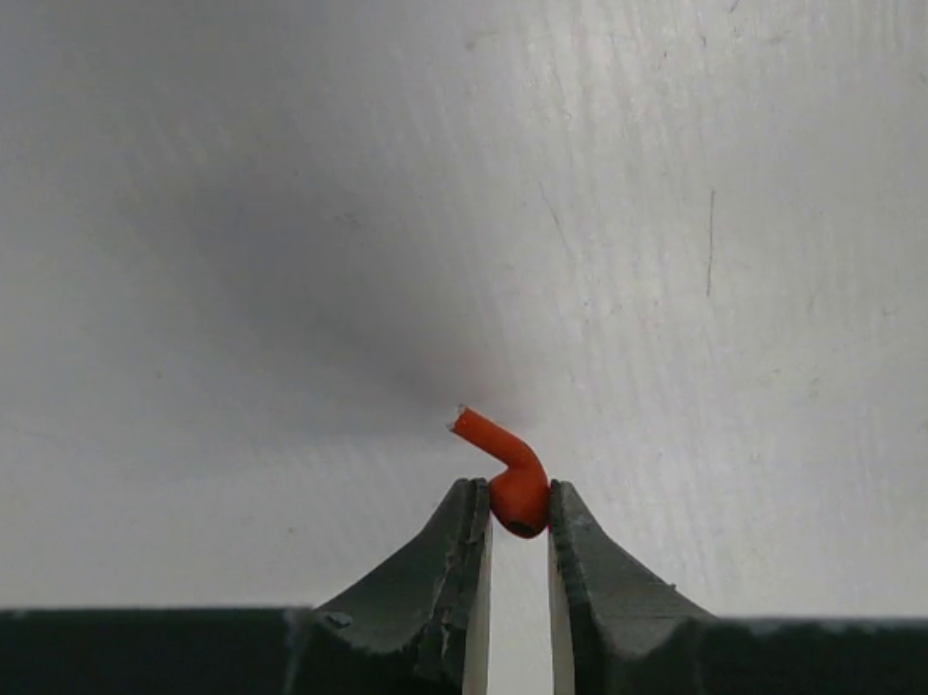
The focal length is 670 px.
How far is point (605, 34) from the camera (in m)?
0.125
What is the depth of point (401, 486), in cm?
17.1
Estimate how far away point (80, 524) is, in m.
0.164
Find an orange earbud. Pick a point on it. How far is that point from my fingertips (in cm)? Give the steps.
Where the fingertips would meet: at (521, 493), depth ~ 14.9 cm
Orange earbud: at (522, 486), depth ~ 13.6 cm
Forward = object depth - fingertip depth = 13.6 - 14.9 = -1.3 cm
Right of the fingertips ~ 0.0 cm
Down from the fingertips ~ -0.3 cm
Total distance = sqrt(forward**2 + right**2 + down**2) = sqrt((-1.3)**2 + 0.0**2 + (-0.3)**2) = 1.3 cm
